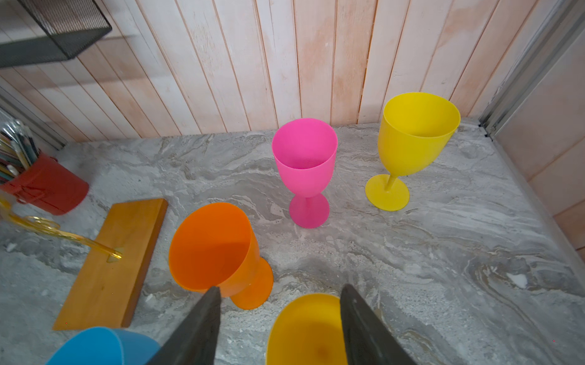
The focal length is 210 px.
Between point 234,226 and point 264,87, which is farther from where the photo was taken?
point 264,87

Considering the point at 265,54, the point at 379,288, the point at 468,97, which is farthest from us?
the point at 468,97

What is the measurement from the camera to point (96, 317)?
1.013 feet

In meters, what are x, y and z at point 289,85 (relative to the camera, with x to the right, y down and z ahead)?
(-0.009, -0.206, 0.467)

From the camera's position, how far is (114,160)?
1.741 feet

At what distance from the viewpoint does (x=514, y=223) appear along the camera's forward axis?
0.35 meters

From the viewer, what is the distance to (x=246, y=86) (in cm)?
47.2

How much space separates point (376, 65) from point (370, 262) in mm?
356

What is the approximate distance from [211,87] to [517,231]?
617mm

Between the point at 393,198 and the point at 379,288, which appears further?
the point at 393,198

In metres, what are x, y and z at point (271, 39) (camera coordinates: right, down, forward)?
(-0.043, -0.262, 0.399)

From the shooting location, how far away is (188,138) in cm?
54.7

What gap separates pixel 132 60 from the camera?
434 mm

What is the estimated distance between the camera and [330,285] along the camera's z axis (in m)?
0.32

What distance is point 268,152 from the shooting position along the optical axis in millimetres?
486

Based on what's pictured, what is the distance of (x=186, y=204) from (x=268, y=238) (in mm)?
196

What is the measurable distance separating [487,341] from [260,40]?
0.55 metres
